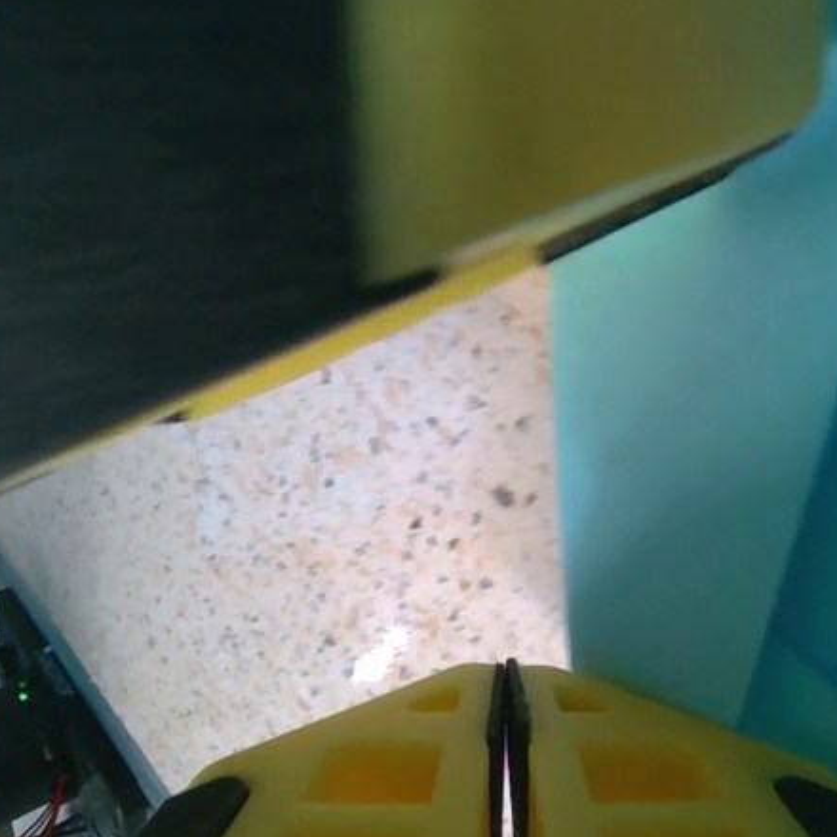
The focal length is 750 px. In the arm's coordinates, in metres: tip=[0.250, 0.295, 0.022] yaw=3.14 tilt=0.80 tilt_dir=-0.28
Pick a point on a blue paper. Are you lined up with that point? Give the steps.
Blue paper: at (710, 320)
Where the gripper would land, going straight down: (571, 659)
Error right in the picture ≈ 0.018 m
Error up in the picture ≈ 0.048 m
Picture right, in the arm's axes = (cos(yaw), sin(yaw)) = (cos(3.14), sin(3.14)) = (-1.000, 0.002)
Picture up, in the arm's axes = (-sin(yaw), cos(yaw)) = (-0.002, -1.000)
Move = error right × picture right + error up × picture up = 0.018 × (-1.000, 0.002) + 0.048 × (-0.002, -1.000) = (-0.018, -0.048) m
New position = tip + move = (0.250, 0.295) + (-0.018, -0.048) = (0.232, 0.247) m
Length of the move = √((-0.018)² + (-0.048)²) = 0.051 m
Lined up (within 0.02 m)? 0.051 ≥ 0.02, so no
